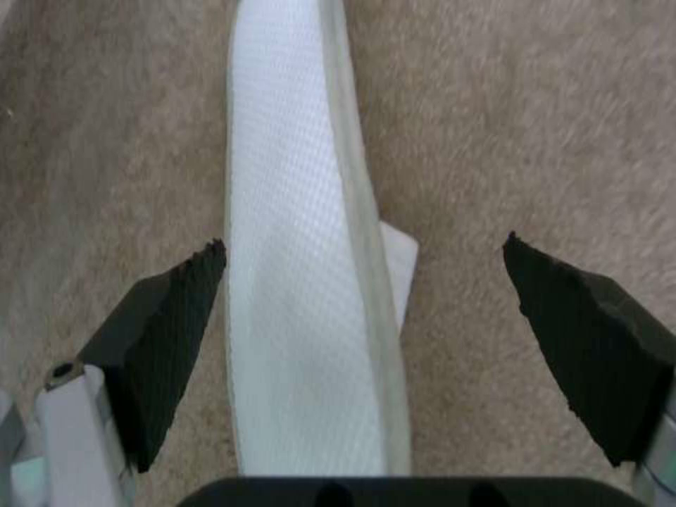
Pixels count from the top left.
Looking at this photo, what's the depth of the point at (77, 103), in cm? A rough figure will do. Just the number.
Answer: 26
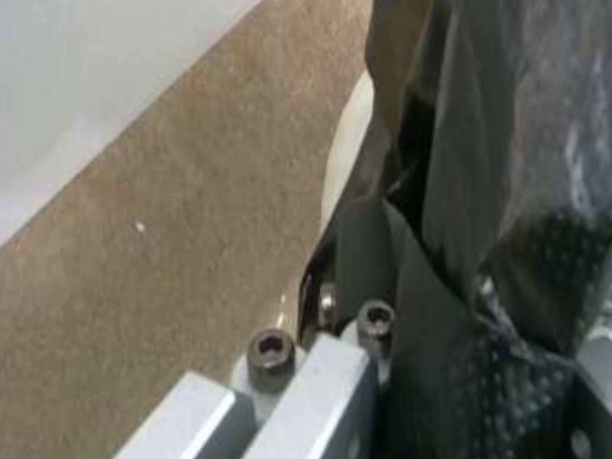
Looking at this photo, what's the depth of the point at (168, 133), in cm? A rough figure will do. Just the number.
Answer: 42
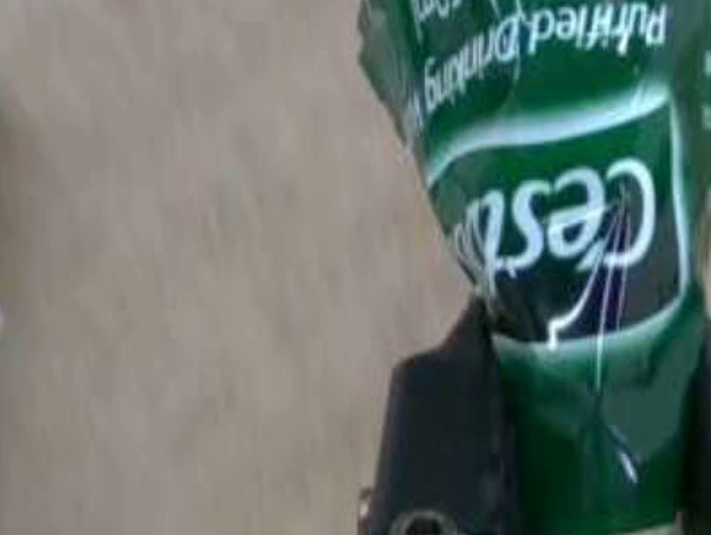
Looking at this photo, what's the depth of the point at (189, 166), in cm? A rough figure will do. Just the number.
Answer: 75
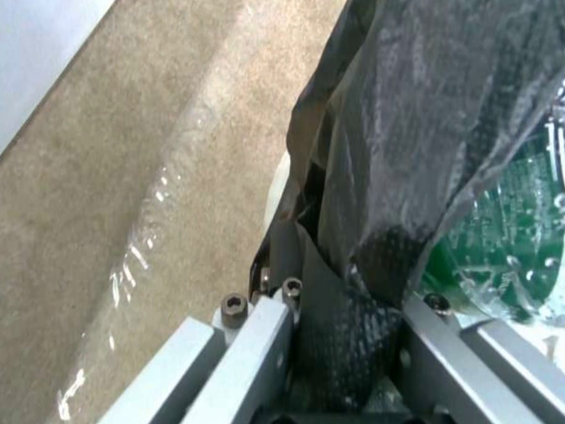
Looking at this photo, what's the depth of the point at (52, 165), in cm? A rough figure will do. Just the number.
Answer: 35
